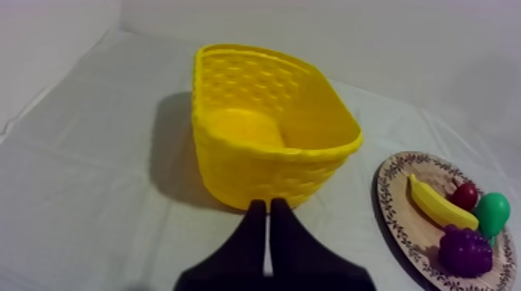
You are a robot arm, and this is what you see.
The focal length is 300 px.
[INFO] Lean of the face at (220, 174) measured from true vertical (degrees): 10
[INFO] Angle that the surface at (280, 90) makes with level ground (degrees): 80
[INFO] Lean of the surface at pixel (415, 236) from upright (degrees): 82
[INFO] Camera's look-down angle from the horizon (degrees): 39
